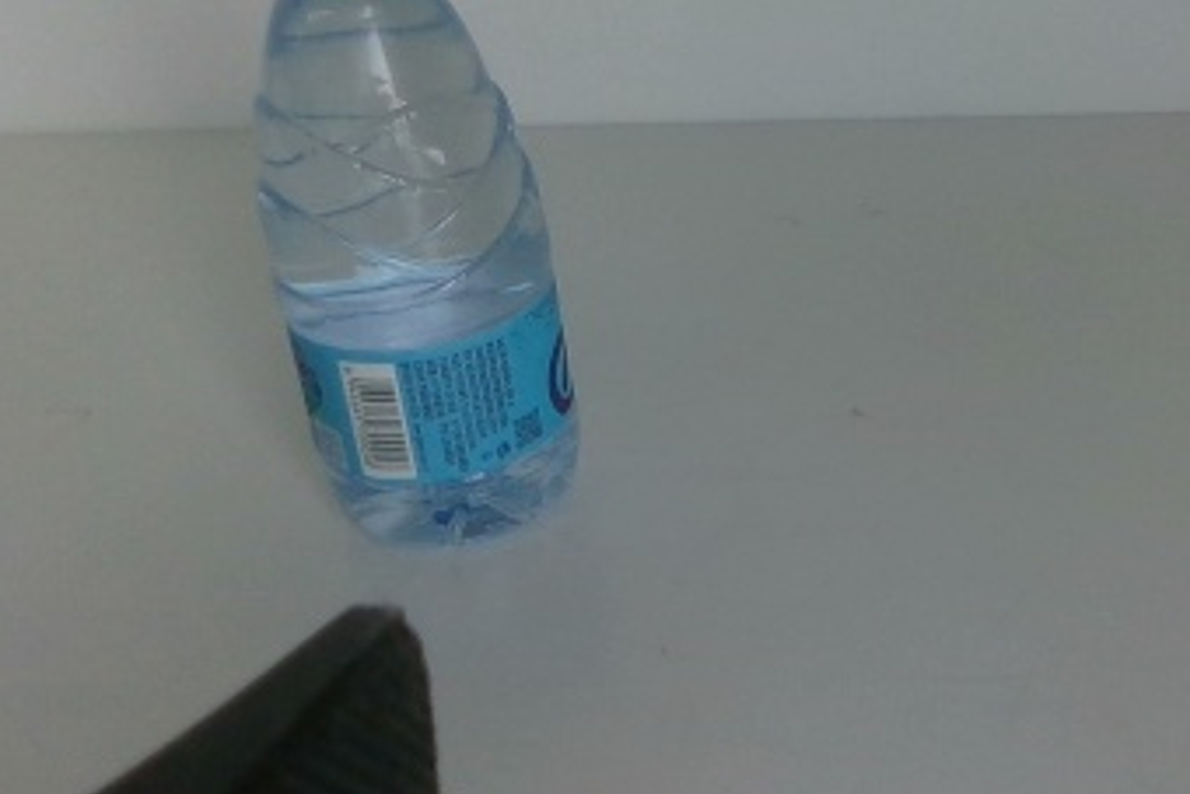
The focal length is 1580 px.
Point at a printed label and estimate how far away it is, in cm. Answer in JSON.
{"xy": [435, 414], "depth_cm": 38.5}
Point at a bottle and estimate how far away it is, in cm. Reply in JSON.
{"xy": [397, 197], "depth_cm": 36.1}
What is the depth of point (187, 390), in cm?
48.5
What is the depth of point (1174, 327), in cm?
49.1
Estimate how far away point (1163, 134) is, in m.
0.628
